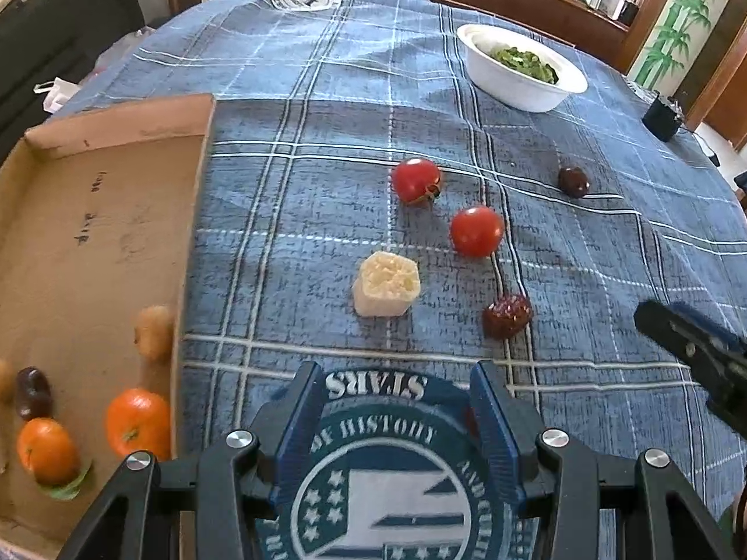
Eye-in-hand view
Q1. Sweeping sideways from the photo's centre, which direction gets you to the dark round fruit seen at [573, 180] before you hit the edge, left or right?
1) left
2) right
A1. 2

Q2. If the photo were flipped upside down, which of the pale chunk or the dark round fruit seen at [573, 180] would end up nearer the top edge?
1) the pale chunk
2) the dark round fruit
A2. 1

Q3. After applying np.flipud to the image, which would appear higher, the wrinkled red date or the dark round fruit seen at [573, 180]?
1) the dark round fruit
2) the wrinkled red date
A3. 2

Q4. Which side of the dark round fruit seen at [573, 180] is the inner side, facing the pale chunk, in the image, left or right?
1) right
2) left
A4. 2

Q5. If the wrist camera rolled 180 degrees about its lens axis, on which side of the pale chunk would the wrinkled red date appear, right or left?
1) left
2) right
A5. 1

